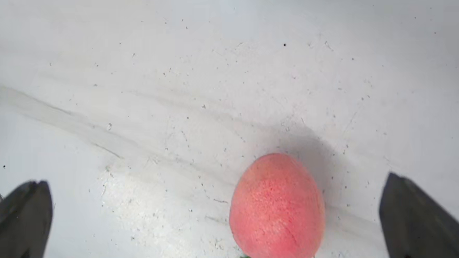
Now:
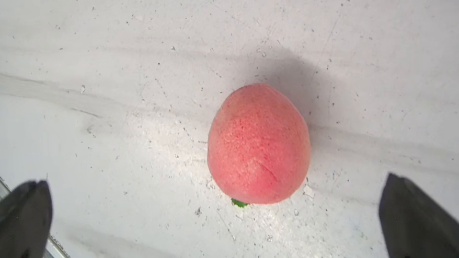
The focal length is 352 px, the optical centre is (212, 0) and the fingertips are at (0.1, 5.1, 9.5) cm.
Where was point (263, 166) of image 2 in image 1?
[287, 229]
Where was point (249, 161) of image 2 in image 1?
[274, 221]
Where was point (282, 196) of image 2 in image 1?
out of view
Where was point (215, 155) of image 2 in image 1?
[241, 210]
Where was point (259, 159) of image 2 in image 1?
[283, 220]
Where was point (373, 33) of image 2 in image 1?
[387, 129]
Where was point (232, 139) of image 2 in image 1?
[261, 198]
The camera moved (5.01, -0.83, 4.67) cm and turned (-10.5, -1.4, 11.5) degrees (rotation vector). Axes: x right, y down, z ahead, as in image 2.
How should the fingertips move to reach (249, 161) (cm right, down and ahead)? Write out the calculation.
Match in image 1: (274, 221)
Lens distortion: small
Without the rotation = (274, 221) rotated by (10.5, 1.4, -11.5) degrees = (310, 125)
Shift in x = 310 - 249 = 61 px
Pixels from centre = 310 - 212 = 98 px
Depth = (focal length * move right - pixels from centre * move ahead) / shift = (352 * 5.01 - 98 * 4.67) / 61 = (1763.52 - 457.66) / 61 = 1305.86 / 61 = 21.4 cm
Right of the camera ~ 2.2 cm
Down from the camera ~ 9.1 cm
Offset = (right, down, depth) - fingertips = (2.2, 9.1, 21.4) - (0.1, 5.1, 9.5) = (2.1, 4.0, 11.9) cm
Between the fingers? no
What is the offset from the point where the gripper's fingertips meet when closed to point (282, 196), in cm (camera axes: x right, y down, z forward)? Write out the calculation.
Match in image 1: out of view, so can't triangulate
Depth by eye ~ 22.6 cm
Right of the camera ~ 4.5 cm
Down from the camera ~ 11.8 cm
Offset = (right, down, depth) - fingertips = (4.5, 11.8, 22.6) - (0.1, 5.1, 9.5) = (4.4, 6.7, 13.1) cm
Between the fingers? no
